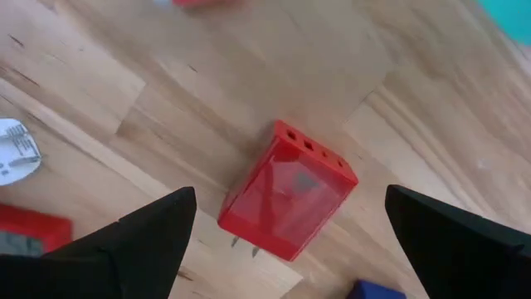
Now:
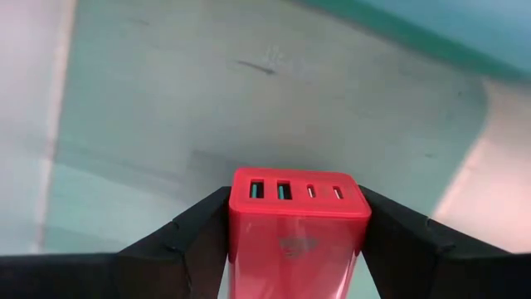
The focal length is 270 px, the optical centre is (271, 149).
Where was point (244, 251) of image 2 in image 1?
moved
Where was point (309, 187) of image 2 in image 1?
moved
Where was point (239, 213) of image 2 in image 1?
moved
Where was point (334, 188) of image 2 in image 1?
moved
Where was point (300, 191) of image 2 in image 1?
moved
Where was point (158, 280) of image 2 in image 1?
on the gripper
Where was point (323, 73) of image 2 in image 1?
out of view
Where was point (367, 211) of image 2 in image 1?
on the gripper
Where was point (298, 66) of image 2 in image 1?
out of view
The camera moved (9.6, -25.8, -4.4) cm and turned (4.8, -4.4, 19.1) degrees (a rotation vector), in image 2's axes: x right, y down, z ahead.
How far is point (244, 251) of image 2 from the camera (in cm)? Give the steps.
In image 1: it moved, so can't triangulate
Depth by eye ≈ 8.6 cm
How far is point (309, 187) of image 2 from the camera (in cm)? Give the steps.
In image 1: it moved, so can't triangulate
Depth by eye ≈ 9.3 cm
